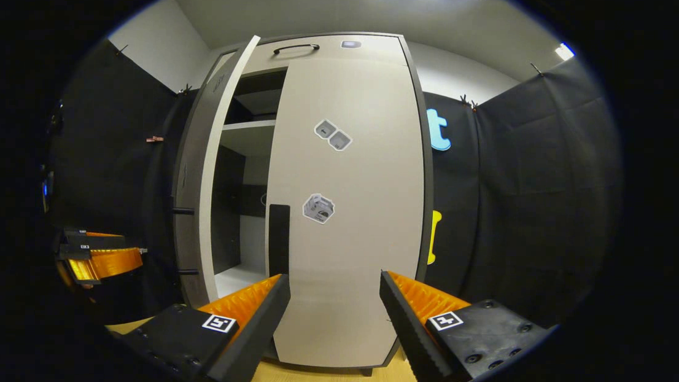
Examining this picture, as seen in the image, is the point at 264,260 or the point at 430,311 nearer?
the point at 430,311

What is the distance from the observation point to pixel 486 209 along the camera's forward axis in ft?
2.873

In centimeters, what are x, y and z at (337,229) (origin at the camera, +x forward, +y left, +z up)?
(25.5, 0.2, -5.8)

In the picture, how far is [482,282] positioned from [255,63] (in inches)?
56.94

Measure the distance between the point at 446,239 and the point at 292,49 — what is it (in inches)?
44.73

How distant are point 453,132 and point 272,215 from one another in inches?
46.03

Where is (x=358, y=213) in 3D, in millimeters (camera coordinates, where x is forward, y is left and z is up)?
(258, -25, -34)

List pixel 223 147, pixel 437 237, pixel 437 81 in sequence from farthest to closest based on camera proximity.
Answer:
pixel 437 81 → pixel 437 237 → pixel 223 147

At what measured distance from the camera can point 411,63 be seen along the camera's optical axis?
32.9 centimetres

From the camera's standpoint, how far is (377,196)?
0.263 m

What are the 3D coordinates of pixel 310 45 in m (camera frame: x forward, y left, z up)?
(0.360, 0.067, 0.417)

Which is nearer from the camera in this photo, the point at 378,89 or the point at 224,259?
the point at 378,89

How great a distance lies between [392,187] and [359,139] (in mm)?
93

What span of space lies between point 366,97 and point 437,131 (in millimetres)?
882

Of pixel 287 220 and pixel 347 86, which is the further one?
pixel 347 86

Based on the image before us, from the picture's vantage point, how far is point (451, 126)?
99.7cm

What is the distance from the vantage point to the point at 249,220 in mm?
603

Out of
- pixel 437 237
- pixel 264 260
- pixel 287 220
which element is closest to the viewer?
pixel 287 220

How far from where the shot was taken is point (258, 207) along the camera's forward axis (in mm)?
605

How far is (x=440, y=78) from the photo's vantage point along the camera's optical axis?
108.6 centimetres

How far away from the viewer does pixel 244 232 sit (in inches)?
23.67

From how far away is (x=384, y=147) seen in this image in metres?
0.277

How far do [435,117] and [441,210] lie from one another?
614 mm
